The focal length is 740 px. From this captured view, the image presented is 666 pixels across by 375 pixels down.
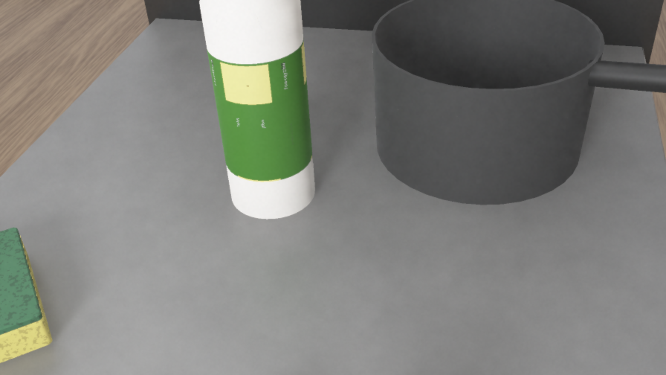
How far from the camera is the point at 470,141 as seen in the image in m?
0.60

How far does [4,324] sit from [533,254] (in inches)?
15.67

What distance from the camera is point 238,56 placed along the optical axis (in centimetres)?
54.8

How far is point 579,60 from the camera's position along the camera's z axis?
688mm

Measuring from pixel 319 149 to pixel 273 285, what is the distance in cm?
18.9

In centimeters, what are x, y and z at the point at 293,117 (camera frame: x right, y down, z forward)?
(-3.1, -5.6, 59.3)

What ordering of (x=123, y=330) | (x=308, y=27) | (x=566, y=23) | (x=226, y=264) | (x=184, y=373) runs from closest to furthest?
(x=184, y=373), (x=123, y=330), (x=226, y=264), (x=566, y=23), (x=308, y=27)

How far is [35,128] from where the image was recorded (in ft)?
6.67

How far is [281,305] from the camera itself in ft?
1.83

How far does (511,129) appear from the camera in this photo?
23.36 inches

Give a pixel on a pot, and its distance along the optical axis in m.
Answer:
[487, 123], 0.591 m

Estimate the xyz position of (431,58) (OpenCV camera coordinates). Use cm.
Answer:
(10.2, -13.3, 76.2)

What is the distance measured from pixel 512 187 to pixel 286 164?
0.19 meters

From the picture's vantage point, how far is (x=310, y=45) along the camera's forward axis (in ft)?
2.96

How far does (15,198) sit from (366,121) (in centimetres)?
34.6

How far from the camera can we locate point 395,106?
63.2 centimetres

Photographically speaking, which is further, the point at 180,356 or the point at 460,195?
the point at 460,195

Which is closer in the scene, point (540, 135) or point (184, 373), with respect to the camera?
point (184, 373)
